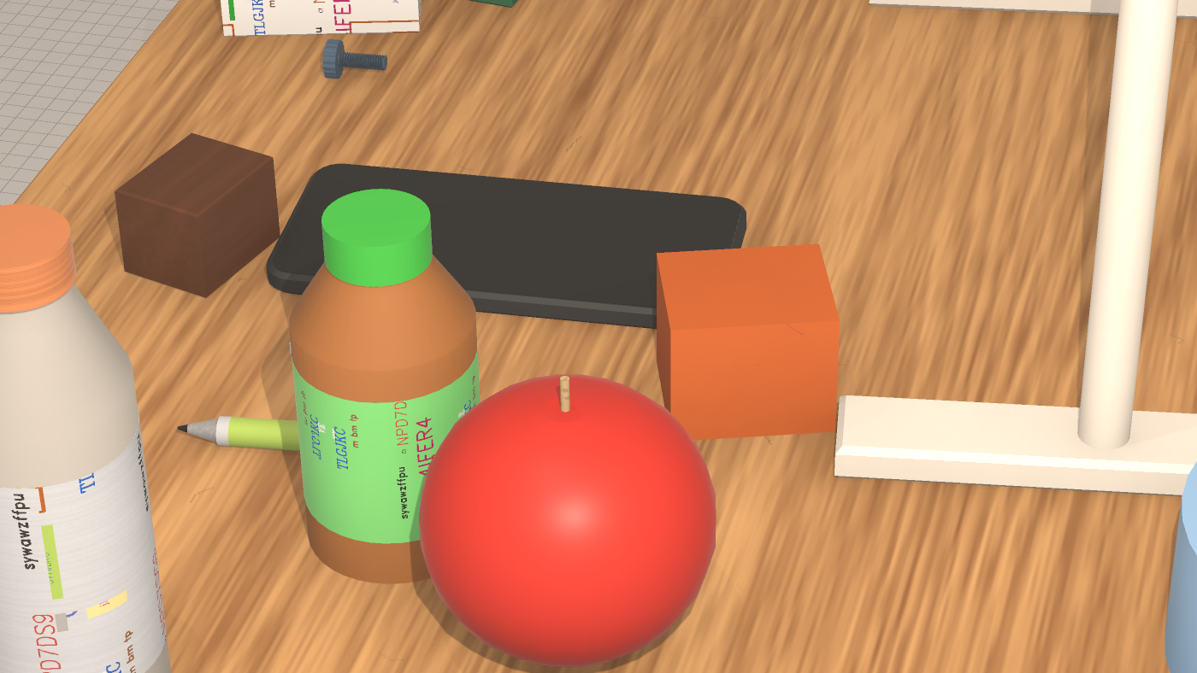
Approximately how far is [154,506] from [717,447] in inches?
6.77

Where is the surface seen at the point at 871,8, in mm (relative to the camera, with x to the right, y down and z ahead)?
(106, -127, 1130)

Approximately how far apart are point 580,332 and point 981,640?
192mm

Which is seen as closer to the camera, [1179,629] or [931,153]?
[1179,629]

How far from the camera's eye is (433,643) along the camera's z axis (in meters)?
0.82

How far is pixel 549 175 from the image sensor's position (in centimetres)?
103.2

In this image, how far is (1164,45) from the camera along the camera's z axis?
79.8 cm

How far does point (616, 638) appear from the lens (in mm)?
784

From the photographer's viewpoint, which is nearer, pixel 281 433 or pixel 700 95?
pixel 281 433

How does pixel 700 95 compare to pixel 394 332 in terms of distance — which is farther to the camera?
pixel 700 95

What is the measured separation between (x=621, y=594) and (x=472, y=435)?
60mm

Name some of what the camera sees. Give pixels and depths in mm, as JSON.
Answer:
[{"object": "phone", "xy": [527, 239], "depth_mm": 982}, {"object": "bottle", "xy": [377, 382], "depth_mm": 806}]

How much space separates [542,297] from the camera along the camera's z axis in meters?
0.95

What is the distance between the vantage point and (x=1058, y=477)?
2.867 ft

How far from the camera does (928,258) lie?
0.98 m

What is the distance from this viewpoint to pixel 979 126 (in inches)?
41.55

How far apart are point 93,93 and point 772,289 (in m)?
1.54

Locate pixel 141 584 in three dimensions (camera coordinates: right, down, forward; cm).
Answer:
(-12.2, 6.6, 77.9)
